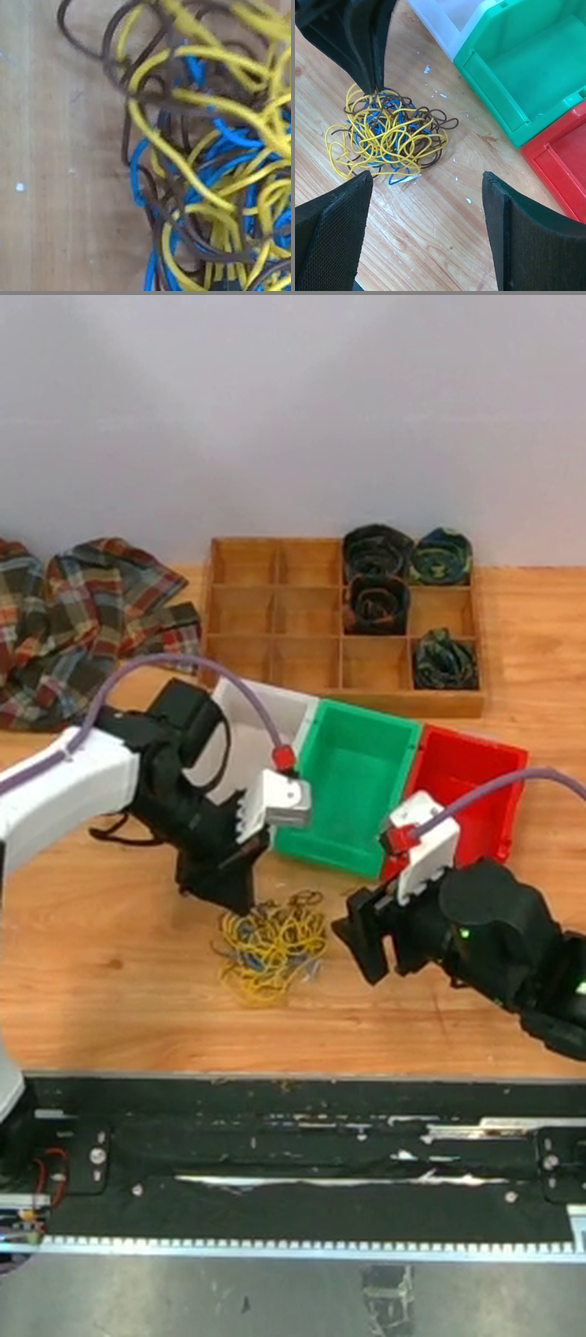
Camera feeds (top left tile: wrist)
Prompt: Estimate depth: the spot at (x=102, y=196). Measure in centimeters.
Response: I'd estimate 19.8cm.

Prompt: how far is it the spot at (x=133, y=255) to the spot at (x=96, y=68)
Measure in centimeters.
Response: Around 5.9cm, point to point.

Prompt: Find the depth of the spot at (x=133, y=255). Measure in centimeters.
Response: About 20.1cm.

Prompt: Find the real distance, not the image one, between the spot at (x=161, y=202) and the spot at (x=193, y=97). Measure in centimeters.
Response: Estimated: 3.2cm.

Prompt: What's the distance from my viewpoint to the spot at (x=96, y=68) in centimeters?
Response: The camera is 19.6cm from the spot at (x=96, y=68).

